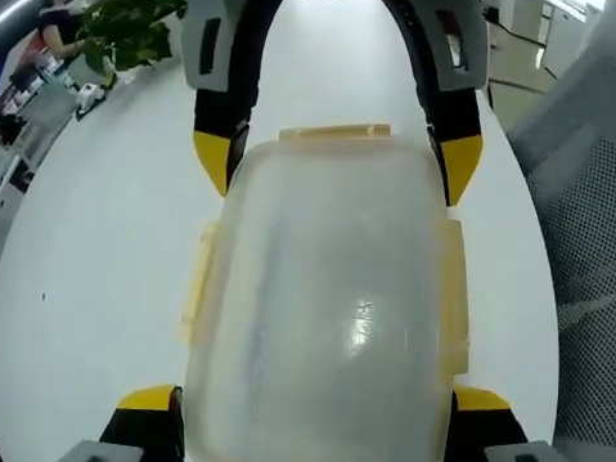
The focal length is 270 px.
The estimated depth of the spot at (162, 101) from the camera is 40 cm.
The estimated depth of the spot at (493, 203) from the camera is 18 cm.
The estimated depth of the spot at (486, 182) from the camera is 19 cm.
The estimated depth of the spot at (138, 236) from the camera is 25 cm.
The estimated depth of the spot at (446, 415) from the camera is 8 cm.
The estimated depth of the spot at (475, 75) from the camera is 8 cm.
